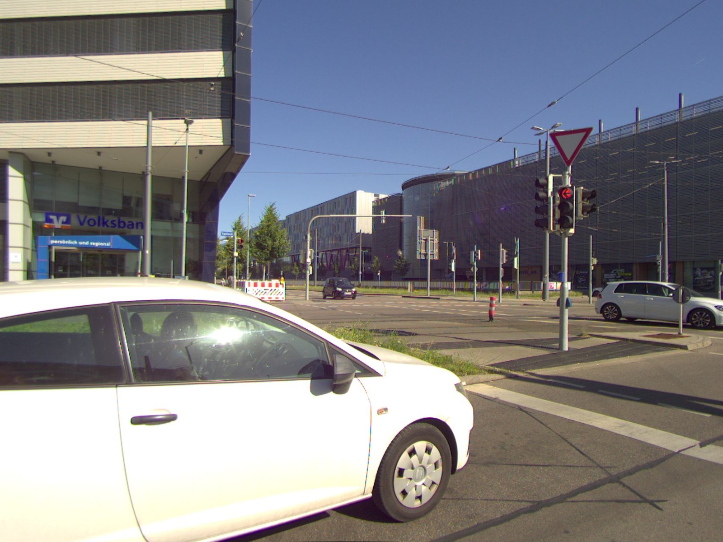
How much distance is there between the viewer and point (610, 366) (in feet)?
24.0

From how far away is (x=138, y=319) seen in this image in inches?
88.8

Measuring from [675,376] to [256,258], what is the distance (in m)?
32.0

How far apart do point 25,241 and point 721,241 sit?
6939cm

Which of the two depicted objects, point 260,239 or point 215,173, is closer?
point 215,173

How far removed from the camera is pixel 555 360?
25.2 ft

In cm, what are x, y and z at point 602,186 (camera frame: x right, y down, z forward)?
(3542, -1194, 6672)

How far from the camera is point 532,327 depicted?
12.4 m

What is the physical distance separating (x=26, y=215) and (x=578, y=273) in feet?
230

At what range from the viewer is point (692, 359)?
8170mm

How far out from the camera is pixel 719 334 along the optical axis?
452 inches

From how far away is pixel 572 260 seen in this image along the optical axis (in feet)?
234

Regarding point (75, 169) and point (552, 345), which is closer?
point (552, 345)

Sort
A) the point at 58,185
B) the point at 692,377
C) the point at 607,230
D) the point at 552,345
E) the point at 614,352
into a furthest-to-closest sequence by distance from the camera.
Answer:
1. the point at 607,230
2. the point at 58,185
3. the point at 552,345
4. the point at 614,352
5. the point at 692,377

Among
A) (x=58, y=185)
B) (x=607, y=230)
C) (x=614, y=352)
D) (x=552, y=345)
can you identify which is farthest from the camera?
(x=607, y=230)

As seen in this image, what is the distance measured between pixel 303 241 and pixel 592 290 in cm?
1676

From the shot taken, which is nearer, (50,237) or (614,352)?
(614,352)

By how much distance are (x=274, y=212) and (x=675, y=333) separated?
30.3 meters

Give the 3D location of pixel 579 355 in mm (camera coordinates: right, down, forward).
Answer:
(3984, 1486, 8251)

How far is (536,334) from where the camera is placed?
11.1 metres

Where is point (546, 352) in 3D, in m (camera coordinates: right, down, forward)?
(3.42, 1.44, 8.32)

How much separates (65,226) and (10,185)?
20.8 ft

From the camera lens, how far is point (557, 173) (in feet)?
30.6
